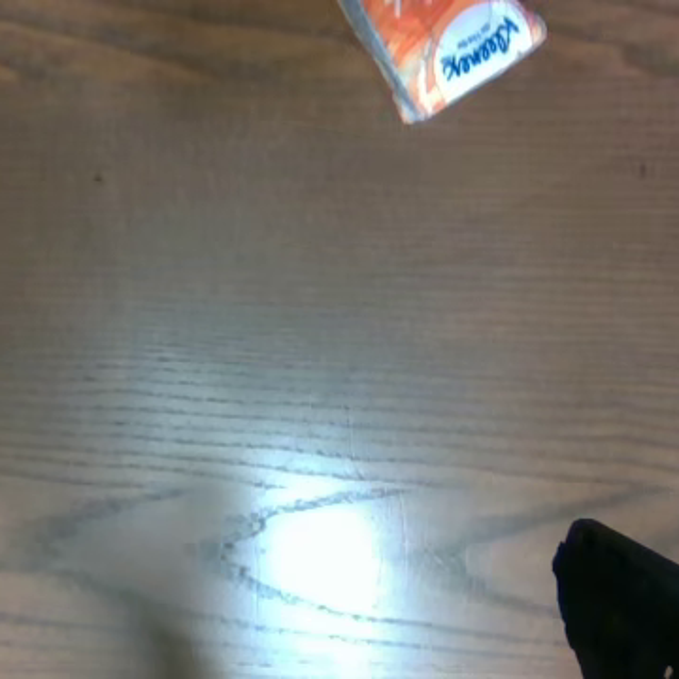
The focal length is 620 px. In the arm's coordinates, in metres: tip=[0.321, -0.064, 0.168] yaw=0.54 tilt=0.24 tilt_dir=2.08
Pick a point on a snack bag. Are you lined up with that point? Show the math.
Snack bag: pixel (446, 44)
Going straight down, the gripper lands at: (251, 330)
Offset right in the picture ≈ 0.066 m
Offset up in the picture ≈ 0.108 m
Picture right, in the arm's axes = (cos(yaw), sin(yaw)) = (cos(0.54), sin(0.54)) = (0.858, 0.514)
Picture up, in the arm's axes = (-sin(yaw), cos(yaw)) = (-0.514, 0.858)
Move = offset right × picture right + offset up × picture up = 0.066 × (0.858, 0.514) + 0.108 × (-0.514, 0.858) = (0.001, 0.127) m
Target = tip + move = (0.321, -0.064) + (0.001, 0.127) = (0.322, 0.063) m
Length of the move = √(0.001² + 0.127²) = 0.127 m
Lined up (within 0.02 m)? 0.127 ≥ 0.02, so no
